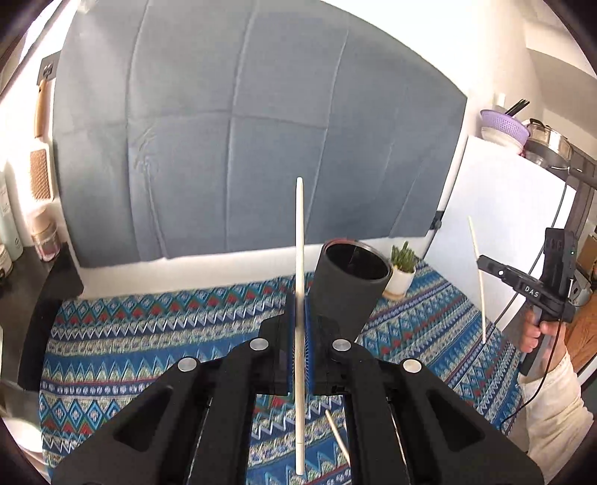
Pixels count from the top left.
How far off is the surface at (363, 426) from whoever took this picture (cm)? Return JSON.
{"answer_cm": 4.2}
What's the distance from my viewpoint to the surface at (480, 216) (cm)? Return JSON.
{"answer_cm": 68.6}
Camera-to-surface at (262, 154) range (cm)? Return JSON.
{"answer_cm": 42.9}
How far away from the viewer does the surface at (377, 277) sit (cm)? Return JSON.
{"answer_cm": 33.6}
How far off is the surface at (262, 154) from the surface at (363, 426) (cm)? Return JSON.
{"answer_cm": 45.4}
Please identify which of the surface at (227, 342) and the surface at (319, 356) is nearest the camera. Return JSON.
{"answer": "surface at (319, 356)"}
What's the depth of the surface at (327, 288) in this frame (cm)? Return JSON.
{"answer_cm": 29.9}
